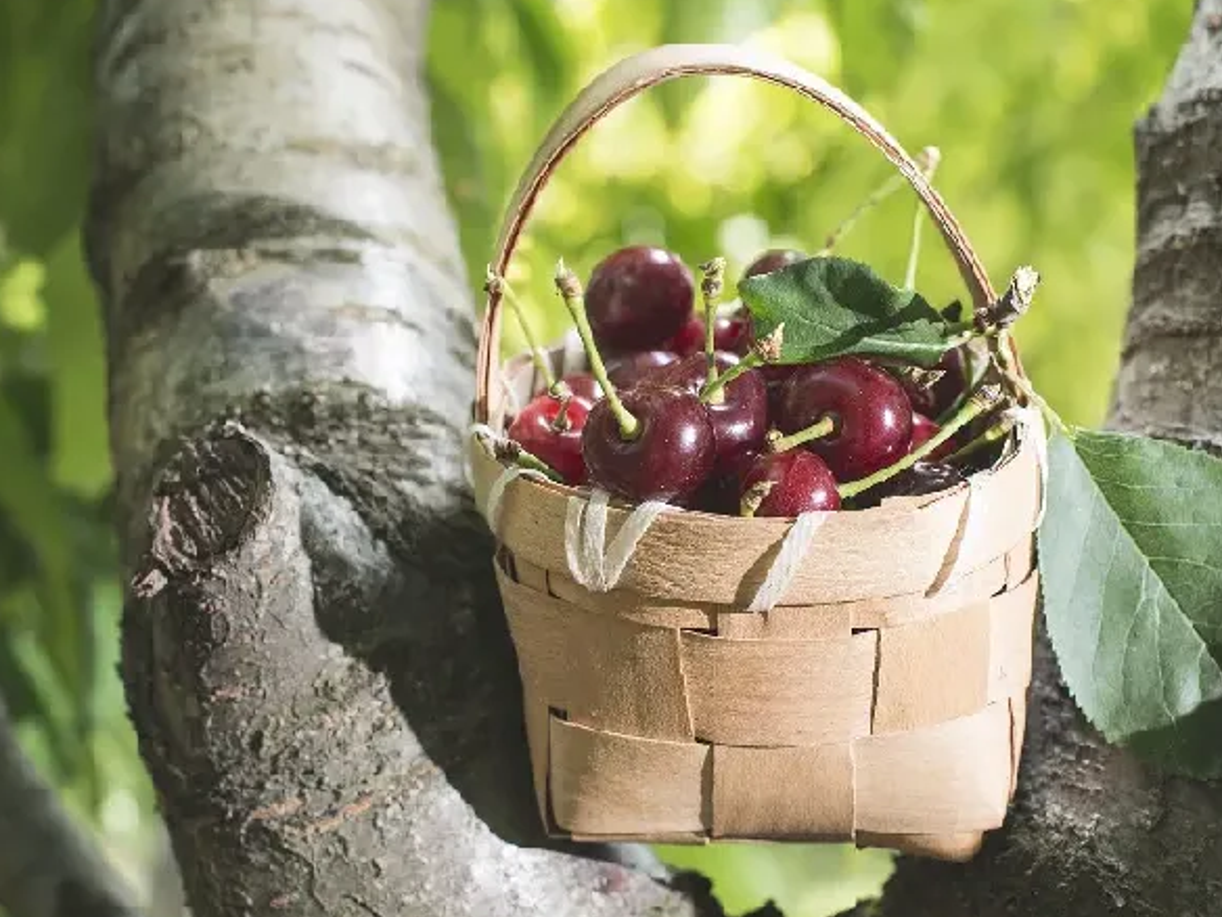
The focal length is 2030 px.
The real-world distance between the basket rim @ (842,513) and the green leaf @ (1185,601) is approximately 8.3 centimeters.
As far as I can tell, the woven basket @ (789,675) is 37.2 centimeters from the camera.
The difference in camera distance, the spot at pixel (1200,227) minus the basket handle @ (670,70), is 9.1 centimeters.
The distance from the pile of cherries in basket @ (729,403) to the woven basket @ (789,675) is 5.6 centimeters.
Relative to the camera, the dark red cherry @ (850,415) sits at a depth of 38.2 centimeters.
From the camera, the spot at pixel (166,241) is more distant than the basket rim @ (842,513) by 14.3 centimeters.
From the viewpoint of this photo, the spot at pixel (580,537) is 36.5 centimeters away.
